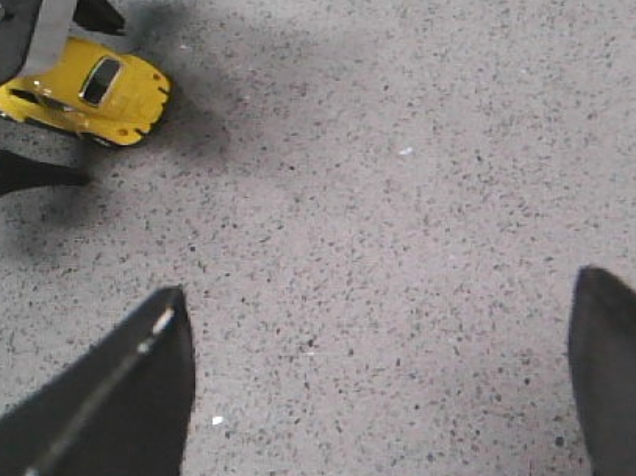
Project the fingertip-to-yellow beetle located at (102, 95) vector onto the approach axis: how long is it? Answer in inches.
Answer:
10.0
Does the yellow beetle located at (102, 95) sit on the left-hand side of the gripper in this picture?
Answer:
Yes.
